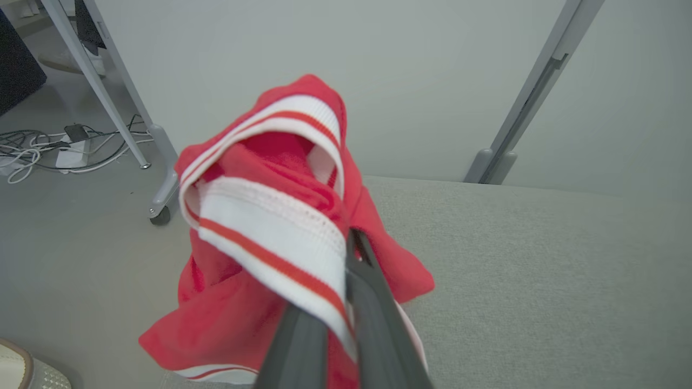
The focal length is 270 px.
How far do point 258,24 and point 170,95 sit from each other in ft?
1.035

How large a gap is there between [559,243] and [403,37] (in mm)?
480

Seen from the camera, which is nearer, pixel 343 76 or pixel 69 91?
pixel 343 76

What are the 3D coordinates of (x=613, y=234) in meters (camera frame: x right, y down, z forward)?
(0.403, 0.041, 0.386)

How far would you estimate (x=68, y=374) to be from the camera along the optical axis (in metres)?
0.535

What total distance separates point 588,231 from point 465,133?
39.7cm

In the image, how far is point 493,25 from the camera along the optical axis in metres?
0.517

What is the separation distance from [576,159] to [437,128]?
16.50 inches

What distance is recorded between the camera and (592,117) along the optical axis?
63.8cm

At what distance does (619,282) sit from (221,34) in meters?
0.812

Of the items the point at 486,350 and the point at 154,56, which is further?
the point at 154,56

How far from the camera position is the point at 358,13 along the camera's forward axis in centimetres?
51.9

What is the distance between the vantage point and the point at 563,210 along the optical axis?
422 mm

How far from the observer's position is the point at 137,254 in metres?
0.739

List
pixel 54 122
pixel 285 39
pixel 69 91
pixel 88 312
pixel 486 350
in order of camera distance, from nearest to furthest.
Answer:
pixel 486 350 → pixel 285 39 → pixel 88 312 → pixel 54 122 → pixel 69 91

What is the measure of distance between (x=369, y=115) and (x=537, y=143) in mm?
461

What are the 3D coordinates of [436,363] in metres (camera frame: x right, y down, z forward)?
(0.087, 0.154, 0.257)

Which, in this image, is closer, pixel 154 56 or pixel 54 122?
pixel 154 56

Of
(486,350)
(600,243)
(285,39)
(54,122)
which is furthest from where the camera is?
(54,122)

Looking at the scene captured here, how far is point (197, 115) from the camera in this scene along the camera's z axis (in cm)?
71.4

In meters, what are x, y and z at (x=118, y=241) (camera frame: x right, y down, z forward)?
(-0.678, 0.103, 0.765)

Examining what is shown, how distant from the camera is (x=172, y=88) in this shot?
2.163 ft

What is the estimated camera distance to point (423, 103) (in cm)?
65.0
